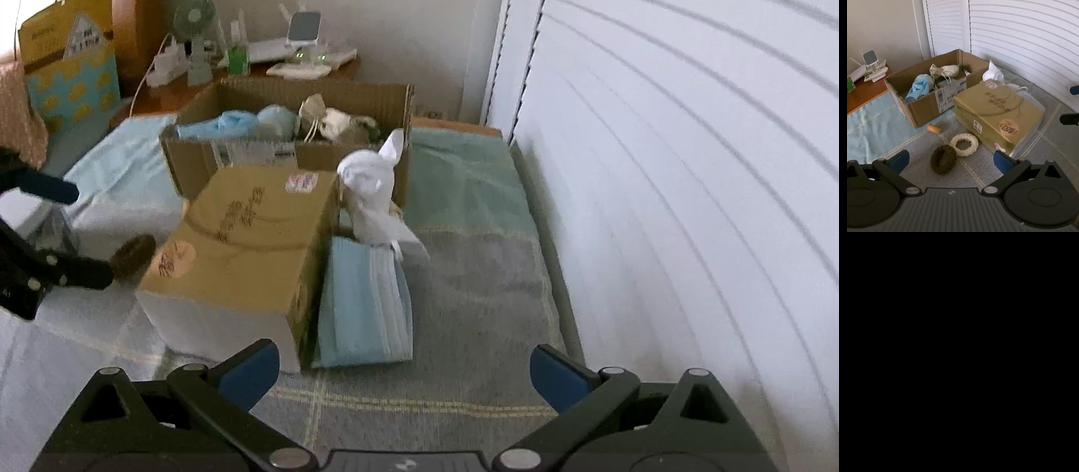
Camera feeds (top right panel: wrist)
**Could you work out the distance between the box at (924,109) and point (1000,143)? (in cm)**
14.4 cm.

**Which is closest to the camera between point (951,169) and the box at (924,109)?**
Point (951,169).

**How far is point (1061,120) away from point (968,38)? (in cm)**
47.3 cm.

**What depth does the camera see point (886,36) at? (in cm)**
63.3 cm.

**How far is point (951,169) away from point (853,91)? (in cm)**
65.0 cm.

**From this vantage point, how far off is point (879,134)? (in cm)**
24.6 cm.

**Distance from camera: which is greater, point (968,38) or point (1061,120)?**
Point (968,38).

